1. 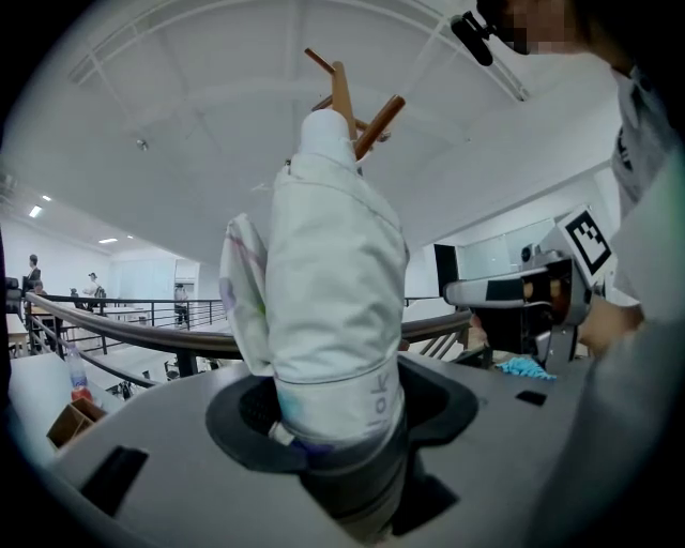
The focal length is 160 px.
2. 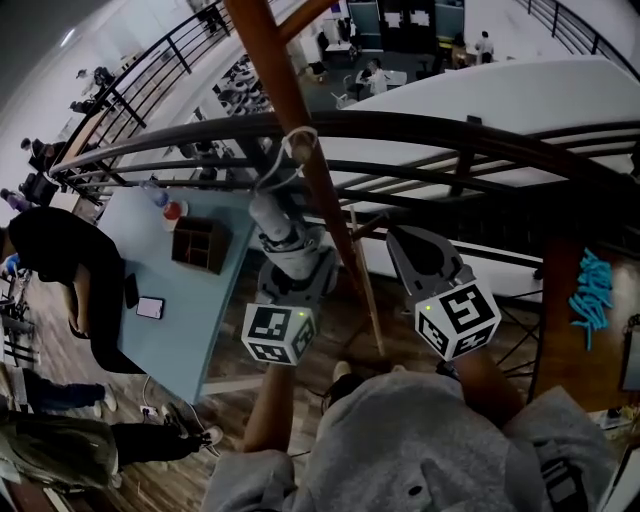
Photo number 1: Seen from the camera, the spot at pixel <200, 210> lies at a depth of 3.2 m.
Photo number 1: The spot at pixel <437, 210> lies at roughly 3.0 m from the camera.
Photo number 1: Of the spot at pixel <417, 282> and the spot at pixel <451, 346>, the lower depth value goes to the spot at pixel <451, 346>.
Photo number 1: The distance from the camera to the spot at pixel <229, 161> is 2.3 m.
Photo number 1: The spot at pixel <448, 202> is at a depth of 2.7 m.
